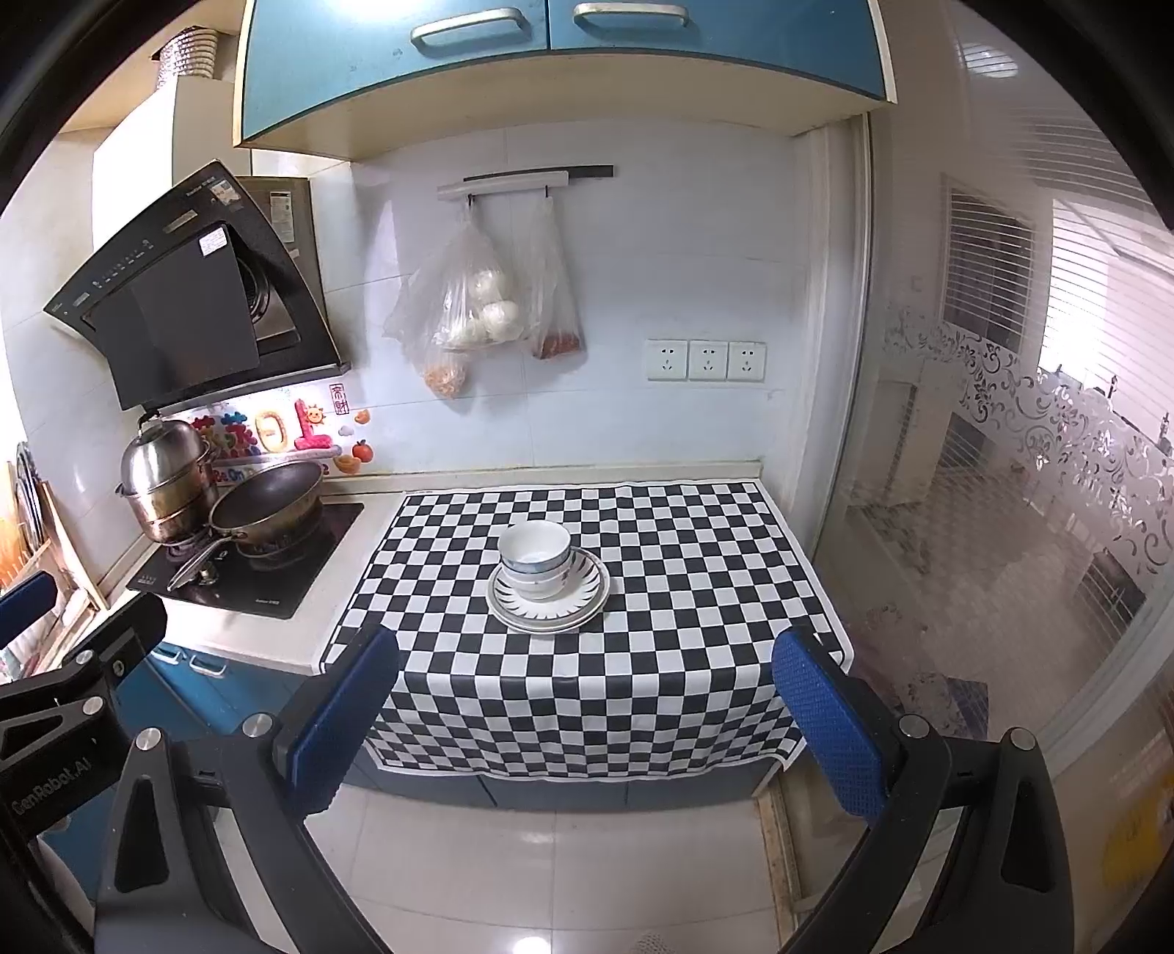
comparing the white bowl at (532, 548) and the checkered cloth at (662, 687), the one that's actually smaller is the white bowl.
toward the checkered cloth at (662, 687), the camera-relative depth direction for the wall socket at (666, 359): closer
The wall socket is the target; the vertical direction the checkered cloth at (662, 687) needs to travel in the image is up.
The white bowl at (532, 548) is the target; the vertical direction the wall socket needs to travel in the image is down.
